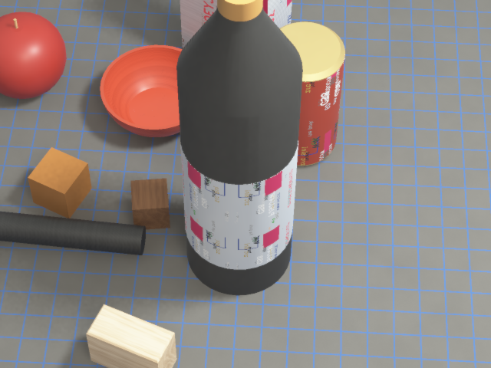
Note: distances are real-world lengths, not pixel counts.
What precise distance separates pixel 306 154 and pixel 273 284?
0.411 ft

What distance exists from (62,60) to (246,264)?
0.901ft

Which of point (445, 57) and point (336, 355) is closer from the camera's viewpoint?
point (336, 355)

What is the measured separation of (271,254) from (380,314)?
10.5cm

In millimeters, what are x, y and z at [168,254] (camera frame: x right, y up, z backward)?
(-65, -60, -1065)

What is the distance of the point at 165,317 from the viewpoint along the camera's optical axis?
3.376 feet

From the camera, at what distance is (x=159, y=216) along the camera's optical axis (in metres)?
1.066

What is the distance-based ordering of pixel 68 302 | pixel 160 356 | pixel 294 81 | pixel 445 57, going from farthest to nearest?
pixel 445 57
pixel 68 302
pixel 160 356
pixel 294 81

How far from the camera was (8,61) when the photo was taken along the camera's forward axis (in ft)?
3.639

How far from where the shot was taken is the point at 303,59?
1.032 meters

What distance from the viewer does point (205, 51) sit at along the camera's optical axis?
845 millimetres

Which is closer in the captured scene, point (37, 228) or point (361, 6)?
point (37, 228)

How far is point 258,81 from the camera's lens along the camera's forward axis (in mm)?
845

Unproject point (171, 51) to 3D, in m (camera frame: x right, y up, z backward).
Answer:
(-0.068, 0.121, -1.155)

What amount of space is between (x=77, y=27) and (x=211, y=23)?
15.92 inches

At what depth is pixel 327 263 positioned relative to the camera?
1.061m

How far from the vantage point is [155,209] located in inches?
41.61
